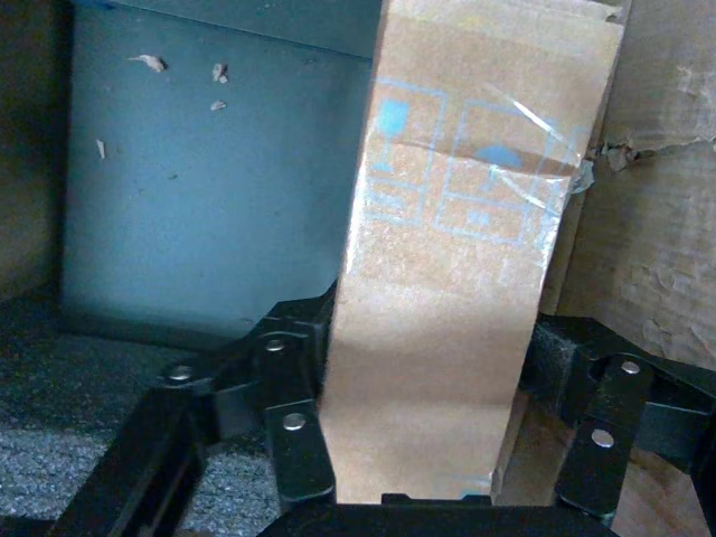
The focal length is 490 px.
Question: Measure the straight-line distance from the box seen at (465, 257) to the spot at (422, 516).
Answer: About 6.6 cm.

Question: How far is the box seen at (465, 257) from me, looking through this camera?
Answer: The box seen at (465, 257) sits about 12.0 cm away.

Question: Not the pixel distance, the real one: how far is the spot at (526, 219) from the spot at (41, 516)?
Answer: Roughly 21.8 cm.

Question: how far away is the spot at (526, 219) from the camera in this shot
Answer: The camera is 11.7 cm from the spot at (526, 219).

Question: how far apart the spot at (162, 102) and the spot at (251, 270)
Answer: 9.8 cm

